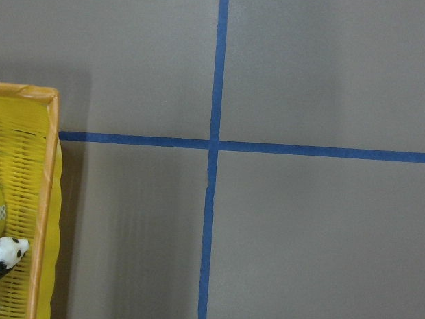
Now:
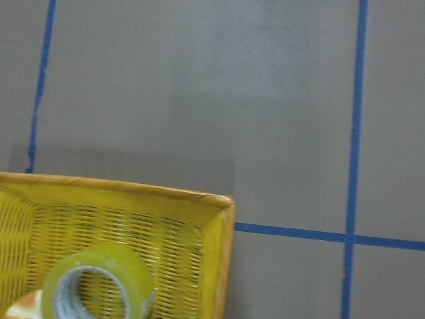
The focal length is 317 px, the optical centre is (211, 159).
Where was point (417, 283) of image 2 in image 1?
[284, 191]
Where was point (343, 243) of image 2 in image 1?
[208, 150]
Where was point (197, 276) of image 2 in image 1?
hidden
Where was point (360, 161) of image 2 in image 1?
[226, 62]
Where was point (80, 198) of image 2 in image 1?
out of view
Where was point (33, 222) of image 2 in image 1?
out of view
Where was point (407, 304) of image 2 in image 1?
[273, 214]
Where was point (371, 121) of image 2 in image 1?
[238, 17]
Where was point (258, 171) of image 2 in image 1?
[117, 77]
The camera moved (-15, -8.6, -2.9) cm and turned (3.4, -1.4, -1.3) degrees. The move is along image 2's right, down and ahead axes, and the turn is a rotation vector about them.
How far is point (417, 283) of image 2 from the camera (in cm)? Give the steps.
Same point in image 1: (284, 191)
Lens distortion: small
With the camera's turn undone = (284, 191) rotated by (-3.4, 1.4, 1.3) degrees = (292, 212)
Shift in x = 292 - 417 = -125 px
Pixels from centre = 292 - 211 = 81 px
Depth = (focal length · move right - pixels from centre · move ahead) / shift = (317 · (-15) - 81 · (-2.9)) / (-125) = (-4755 - (-234.9)) / (-125) = -4520.1 / (-125) = 36.2 cm
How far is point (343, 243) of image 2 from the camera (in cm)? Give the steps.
Same point in image 1: (208, 150)
Lens distortion: small
With the camera's turn undone = (208, 150) rotated by (-3.4, 1.4, 1.3) degrees = (216, 169)
Shift in x = 216 - 343 = -127 px
Pixels from centre = 216 - 211 = 5 px
Depth = (focal length · move right - pixels from centre · move ahead) / shift = (317 · (-15) - 5 · (-2.9)) / (-127) = (-4755 - (-14.5)) / (-127) = -4740.5 / (-127) = 37.3 cm
